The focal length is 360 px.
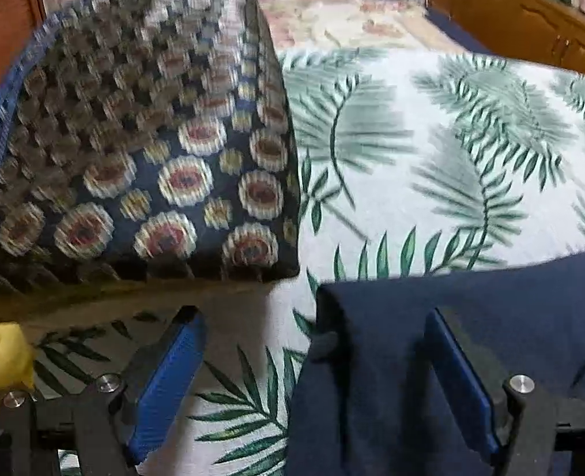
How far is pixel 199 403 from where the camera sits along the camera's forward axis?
12.4 centimetres

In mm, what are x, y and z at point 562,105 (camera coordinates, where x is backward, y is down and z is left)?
(-273, -136, -280)

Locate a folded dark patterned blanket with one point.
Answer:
(121, 146)

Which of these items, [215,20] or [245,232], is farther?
[215,20]

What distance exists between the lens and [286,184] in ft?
0.37

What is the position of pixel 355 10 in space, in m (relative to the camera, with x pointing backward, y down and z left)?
(-1.090, -0.827, -0.220)

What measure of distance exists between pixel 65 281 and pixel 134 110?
0.07 metres

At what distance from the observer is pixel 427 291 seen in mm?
132

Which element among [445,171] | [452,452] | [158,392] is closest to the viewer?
[158,392]

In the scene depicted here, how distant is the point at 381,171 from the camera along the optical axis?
0.648 ft

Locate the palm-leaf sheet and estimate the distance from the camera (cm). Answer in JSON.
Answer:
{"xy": [467, 134], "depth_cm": 22.4}

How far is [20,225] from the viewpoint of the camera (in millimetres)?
81

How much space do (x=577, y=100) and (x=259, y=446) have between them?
446 mm

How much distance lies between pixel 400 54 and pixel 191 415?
33.0cm

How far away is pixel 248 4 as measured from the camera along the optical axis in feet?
0.66

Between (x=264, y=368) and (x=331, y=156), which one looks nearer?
(x=264, y=368)

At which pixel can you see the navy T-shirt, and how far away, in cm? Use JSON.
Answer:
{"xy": [554, 353], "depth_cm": 11.8}

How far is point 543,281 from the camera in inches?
5.43

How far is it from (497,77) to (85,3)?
382mm

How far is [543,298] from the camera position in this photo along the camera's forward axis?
13.3 centimetres
